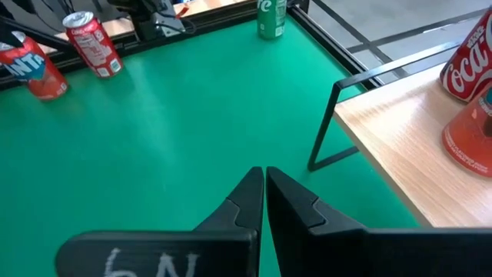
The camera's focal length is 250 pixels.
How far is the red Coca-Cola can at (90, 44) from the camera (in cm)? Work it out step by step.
Actual size ≈ 6.5 cm
Edge pixels: (79, 53), (107, 34)
Size in the image = √((107 − 79)² + (53 − 34)²) = 34 px
Depth = focal length × actual size / size in the image = 250 × 6.5 / 34 = 47.8 cm
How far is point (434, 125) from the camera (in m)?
0.26
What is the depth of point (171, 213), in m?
0.36
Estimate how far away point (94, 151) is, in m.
0.43
